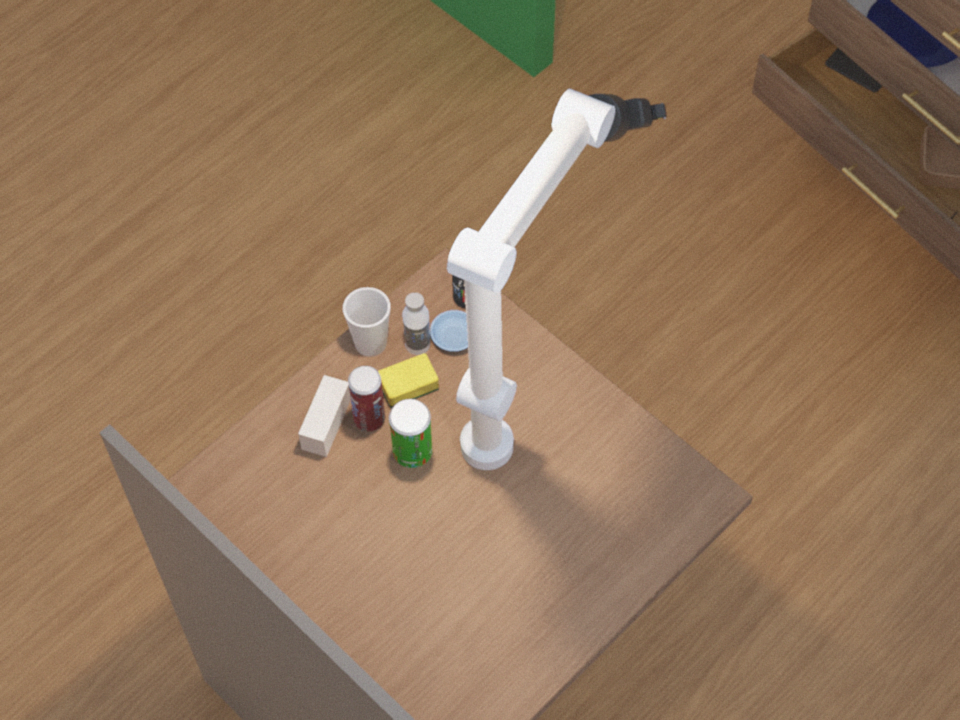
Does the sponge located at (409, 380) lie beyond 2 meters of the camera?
Yes

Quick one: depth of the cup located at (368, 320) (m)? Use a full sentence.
The depth of the cup located at (368, 320) is 2.88 meters.

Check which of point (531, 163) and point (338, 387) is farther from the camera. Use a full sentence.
Of point (531, 163) and point (338, 387), the one sitting further away is point (338, 387).

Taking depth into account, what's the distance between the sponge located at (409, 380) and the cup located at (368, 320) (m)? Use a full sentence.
The sponge located at (409, 380) and the cup located at (368, 320) are 0.14 meters apart.

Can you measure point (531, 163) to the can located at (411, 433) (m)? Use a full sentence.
The distance from point (531, 163) to the can located at (411, 433) is 0.51 meters.

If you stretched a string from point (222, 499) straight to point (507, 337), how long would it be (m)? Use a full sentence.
A string stretched from point (222, 499) to point (507, 337) would measure 0.56 meters.

